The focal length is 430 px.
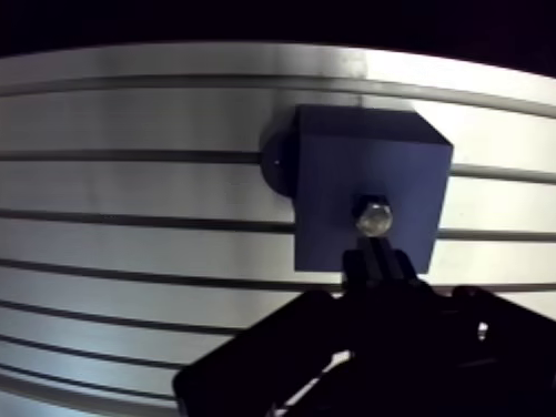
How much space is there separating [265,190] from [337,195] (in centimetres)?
8.6

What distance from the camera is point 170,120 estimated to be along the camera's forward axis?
0.860 feet

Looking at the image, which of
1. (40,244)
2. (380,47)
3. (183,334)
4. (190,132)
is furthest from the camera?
(183,334)

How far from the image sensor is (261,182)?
0.279 meters

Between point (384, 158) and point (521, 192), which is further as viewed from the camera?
point (521, 192)

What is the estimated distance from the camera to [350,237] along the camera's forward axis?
0.213 m

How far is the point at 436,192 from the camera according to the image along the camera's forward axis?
201mm

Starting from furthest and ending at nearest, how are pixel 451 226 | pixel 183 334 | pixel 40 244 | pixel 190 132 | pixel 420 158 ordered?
pixel 183 334 > pixel 40 244 > pixel 451 226 > pixel 190 132 > pixel 420 158

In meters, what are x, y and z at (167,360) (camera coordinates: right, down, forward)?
(-0.101, 0.137, 0.359)

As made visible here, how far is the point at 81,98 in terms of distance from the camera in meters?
0.256

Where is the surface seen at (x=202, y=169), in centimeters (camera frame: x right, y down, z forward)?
(-5.0, -2.6, 27.7)

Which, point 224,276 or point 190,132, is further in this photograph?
point 224,276

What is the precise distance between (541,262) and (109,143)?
1.122ft

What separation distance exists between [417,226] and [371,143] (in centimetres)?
5.1

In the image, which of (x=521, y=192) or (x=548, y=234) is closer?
(x=521, y=192)

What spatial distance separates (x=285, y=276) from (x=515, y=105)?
0.675ft

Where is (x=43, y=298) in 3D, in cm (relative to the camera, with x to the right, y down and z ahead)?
(-21.1, 8.0, 33.6)

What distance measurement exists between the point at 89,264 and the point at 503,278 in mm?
333

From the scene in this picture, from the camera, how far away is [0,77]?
0.249m

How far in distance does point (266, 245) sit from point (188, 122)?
4.01 inches

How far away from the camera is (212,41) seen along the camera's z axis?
24.1cm

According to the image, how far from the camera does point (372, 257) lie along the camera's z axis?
0.156 m

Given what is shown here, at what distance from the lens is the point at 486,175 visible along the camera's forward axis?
276 millimetres
